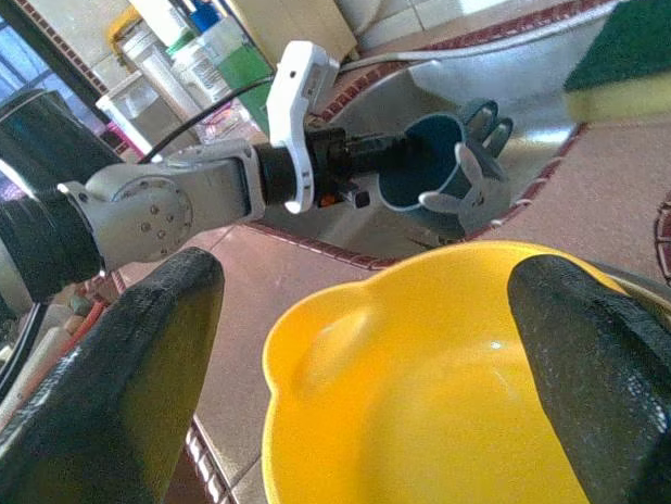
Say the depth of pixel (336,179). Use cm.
Close to 32.8 cm.

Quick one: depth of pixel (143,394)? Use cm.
Depth: 6.3 cm.

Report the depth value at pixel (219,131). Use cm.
83.0 cm from the camera.

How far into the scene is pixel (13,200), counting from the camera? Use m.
It's about 0.226 m away.

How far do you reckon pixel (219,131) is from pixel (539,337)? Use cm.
Just about 82.5 cm.

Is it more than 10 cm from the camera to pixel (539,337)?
No

